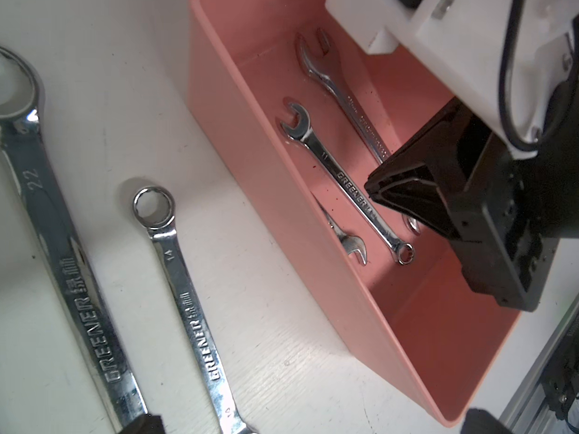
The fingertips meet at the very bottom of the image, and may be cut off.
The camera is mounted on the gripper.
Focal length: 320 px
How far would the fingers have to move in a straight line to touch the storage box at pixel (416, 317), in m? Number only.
0.176
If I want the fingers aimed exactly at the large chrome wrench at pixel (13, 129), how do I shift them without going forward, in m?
left by 0.137; up by 0.069
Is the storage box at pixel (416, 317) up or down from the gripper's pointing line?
down
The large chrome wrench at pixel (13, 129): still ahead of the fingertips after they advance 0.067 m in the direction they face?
Yes.
